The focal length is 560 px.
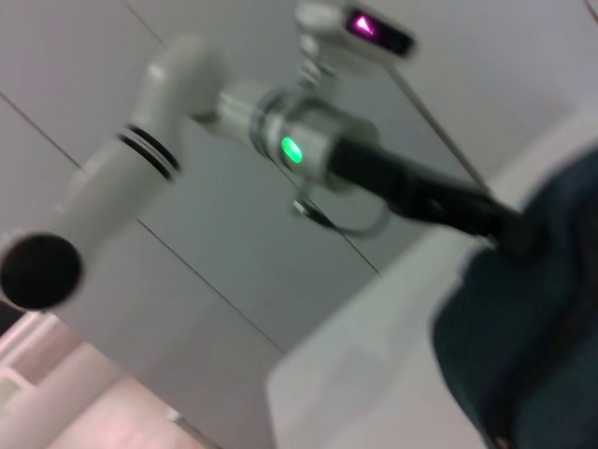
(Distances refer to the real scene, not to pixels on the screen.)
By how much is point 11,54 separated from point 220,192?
0.52 meters

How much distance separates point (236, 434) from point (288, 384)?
0.97 meters

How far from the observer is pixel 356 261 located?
1399 millimetres

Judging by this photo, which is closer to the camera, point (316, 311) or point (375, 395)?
point (375, 395)

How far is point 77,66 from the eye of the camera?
4.019 ft

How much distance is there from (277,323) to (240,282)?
0.15 metres

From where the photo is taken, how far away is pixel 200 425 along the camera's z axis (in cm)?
156.9

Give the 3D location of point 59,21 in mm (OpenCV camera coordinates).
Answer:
(-512, -426, 1188)

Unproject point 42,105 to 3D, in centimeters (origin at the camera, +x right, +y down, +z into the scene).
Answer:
(-57.6, -26.7, 125.1)

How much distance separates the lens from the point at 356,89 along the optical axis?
124.5 centimetres

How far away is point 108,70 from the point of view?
4.037 ft

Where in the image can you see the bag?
(533, 327)

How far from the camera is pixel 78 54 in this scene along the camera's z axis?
1215 mm

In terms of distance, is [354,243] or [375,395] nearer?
[375,395]

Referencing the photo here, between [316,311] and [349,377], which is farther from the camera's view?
[316,311]

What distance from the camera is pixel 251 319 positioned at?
1.45 metres

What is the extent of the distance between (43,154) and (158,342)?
1.764 feet

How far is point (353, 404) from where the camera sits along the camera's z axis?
23.12 inches
